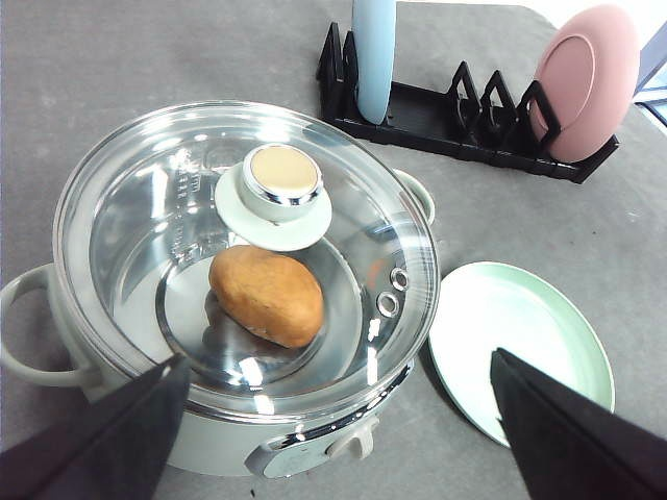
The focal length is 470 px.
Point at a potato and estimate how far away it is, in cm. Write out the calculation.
Location: (265, 289)
Endpoints: (210, 270), (323, 316)
Apparent size = √((323 − 210)² + (316 − 270)²) = 122 px
Real size ≈ 8.9 cm
Depth = focal length × real size ÷ apparent size = 470 × 8.9 ÷ 122 = 34.3 cm
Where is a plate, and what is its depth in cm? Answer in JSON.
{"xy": [494, 306], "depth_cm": 52.0}
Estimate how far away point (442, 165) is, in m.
0.64
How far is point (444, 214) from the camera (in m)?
0.59
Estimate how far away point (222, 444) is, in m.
0.26
